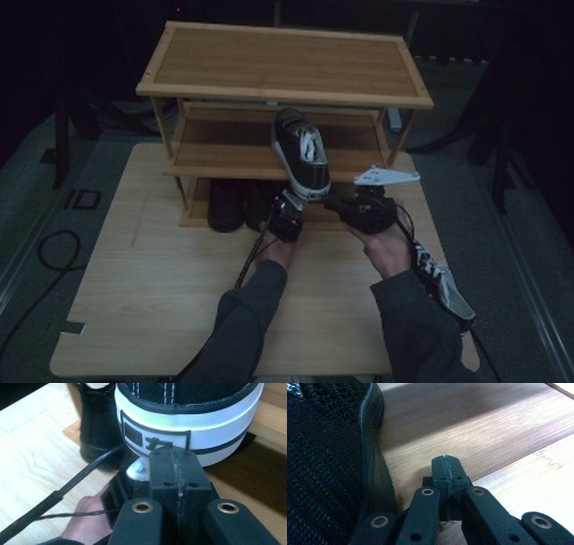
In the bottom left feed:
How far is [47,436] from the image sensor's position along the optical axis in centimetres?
44.6

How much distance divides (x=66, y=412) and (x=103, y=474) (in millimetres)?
184

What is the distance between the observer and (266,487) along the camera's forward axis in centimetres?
32.4

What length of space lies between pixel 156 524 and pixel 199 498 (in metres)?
0.019

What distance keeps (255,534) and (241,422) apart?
3.41 inches

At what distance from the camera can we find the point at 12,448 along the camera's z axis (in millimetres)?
437

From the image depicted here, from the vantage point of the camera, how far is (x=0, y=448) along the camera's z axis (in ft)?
1.445

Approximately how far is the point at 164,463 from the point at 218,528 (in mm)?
36

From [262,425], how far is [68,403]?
1.428ft

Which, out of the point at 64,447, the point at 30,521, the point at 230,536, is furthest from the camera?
the point at 64,447

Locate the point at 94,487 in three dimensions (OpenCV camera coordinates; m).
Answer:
(-0.070, 0.034, 0.362)

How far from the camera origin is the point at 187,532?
0.270 ft

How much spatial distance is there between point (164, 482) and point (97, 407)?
0.243 metres

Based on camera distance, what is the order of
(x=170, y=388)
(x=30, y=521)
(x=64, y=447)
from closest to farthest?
(x=170, y=388), (x=30, y=521), (x=64, y=447)

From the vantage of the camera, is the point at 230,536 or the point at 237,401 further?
the point at 237,401

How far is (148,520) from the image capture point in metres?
0.069

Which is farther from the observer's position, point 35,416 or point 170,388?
point 35,416

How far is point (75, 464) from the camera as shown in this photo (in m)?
0.394

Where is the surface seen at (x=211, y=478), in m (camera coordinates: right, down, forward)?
(0.093, 0.020, 0.344)

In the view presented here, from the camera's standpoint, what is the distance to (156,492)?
8.0cm

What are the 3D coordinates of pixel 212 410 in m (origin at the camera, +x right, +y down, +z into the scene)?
(0.035, -0.027, 0.127)

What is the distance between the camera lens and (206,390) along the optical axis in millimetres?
124

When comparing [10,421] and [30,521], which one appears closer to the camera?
[30,521]
